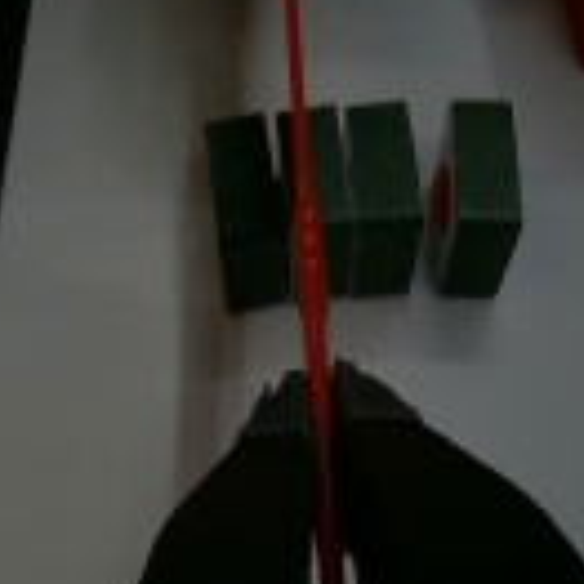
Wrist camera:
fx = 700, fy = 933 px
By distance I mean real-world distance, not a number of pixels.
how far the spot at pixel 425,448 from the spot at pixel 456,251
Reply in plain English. 10.6 cm or so.
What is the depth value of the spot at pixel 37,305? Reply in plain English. I'd say 21.3 cm.
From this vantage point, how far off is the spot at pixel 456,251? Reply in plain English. 19.9 cm.
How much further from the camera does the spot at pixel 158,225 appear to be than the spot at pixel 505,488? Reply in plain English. 13.4 cm more distance.
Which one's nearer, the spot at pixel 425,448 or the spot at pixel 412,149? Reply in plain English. The spot at pixel 425,448, by the look of it.
